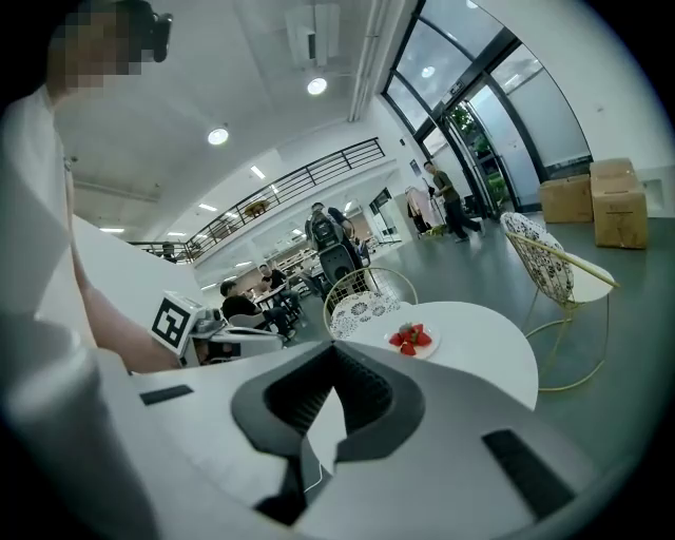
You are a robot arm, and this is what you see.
[request] Compute the depth of the strawberries located at (x=412, y=338) in camera coordinates.
[reply] 0.34 m
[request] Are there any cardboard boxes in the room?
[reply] Yes, by the wall on the right.
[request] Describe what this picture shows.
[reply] A fisheye view past a gripper's dark jaws shows a bright indoor hall with a white round table holding red strawberries on a plate, patterned chairs, cardboard boxes and several people in the background.
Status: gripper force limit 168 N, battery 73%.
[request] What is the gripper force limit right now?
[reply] The gripper force limit is 168 N.
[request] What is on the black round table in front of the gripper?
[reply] The round table is white, not black, and it has a plate of red strawberries on it.
